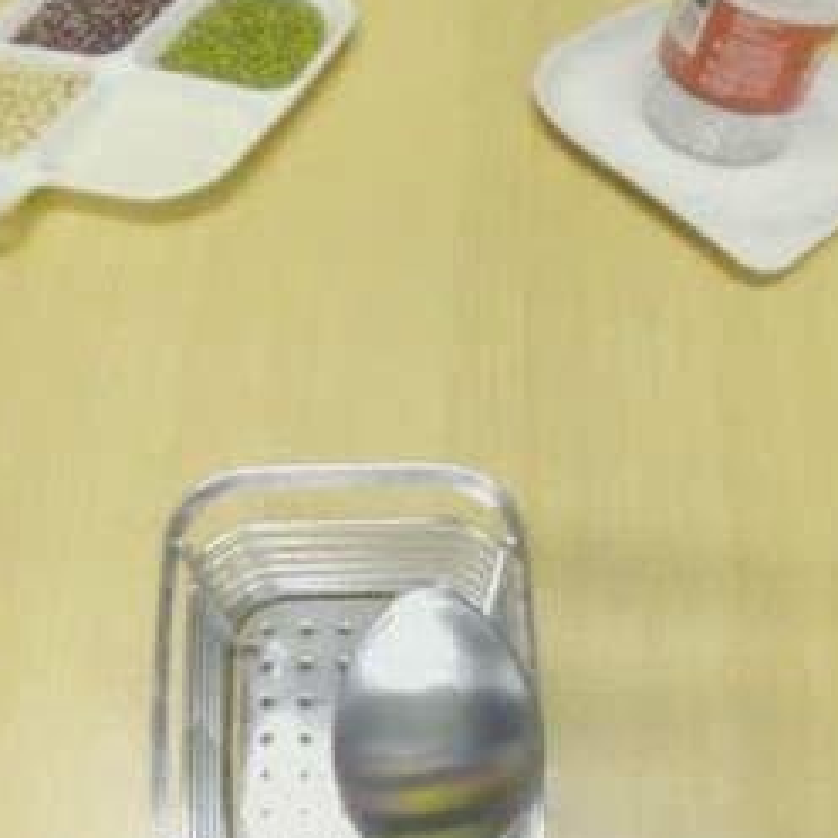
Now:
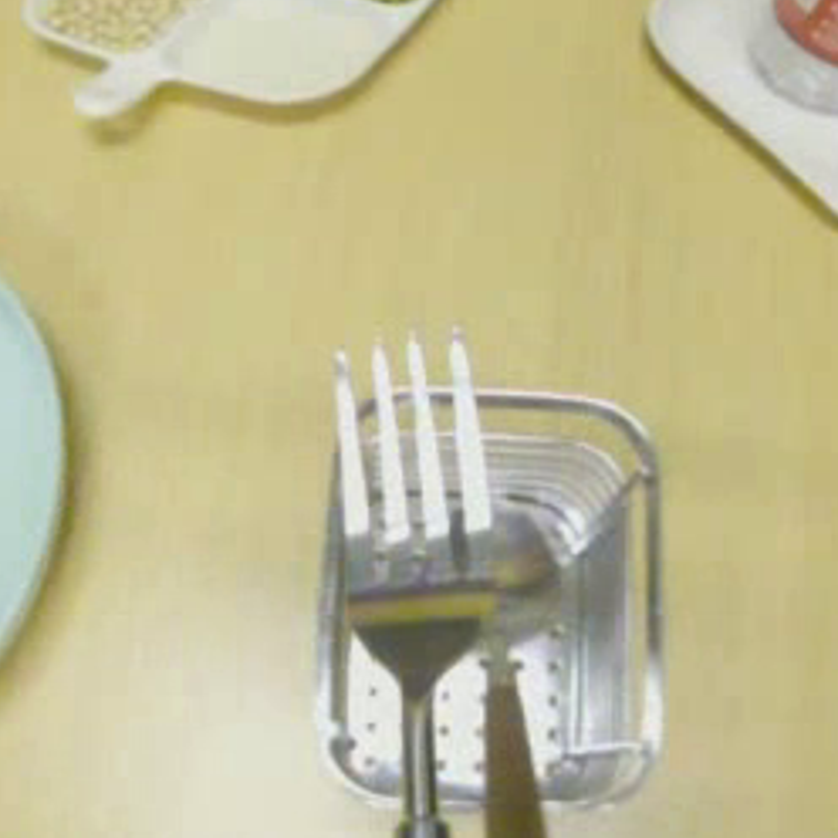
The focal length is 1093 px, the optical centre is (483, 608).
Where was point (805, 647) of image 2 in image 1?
[746, 726]
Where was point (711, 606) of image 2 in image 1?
[637, 684]
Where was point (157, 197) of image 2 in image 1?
[36, 304]
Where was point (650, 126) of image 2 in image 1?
[538, 191]
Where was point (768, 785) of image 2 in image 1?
out of view
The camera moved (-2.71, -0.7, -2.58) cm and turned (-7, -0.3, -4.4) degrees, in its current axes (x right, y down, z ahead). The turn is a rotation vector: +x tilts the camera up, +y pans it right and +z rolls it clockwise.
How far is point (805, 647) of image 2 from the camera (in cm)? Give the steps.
Same point in image 1: (746, 726)
Lens distortion: too large to triangulate
Estimated depth ≈ 34.5 cm
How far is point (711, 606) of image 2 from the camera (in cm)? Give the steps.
Same point in image 1: (637, 684)
Lens distortion: too large to triangulate
Estimated depth ≈ 34.5 cm
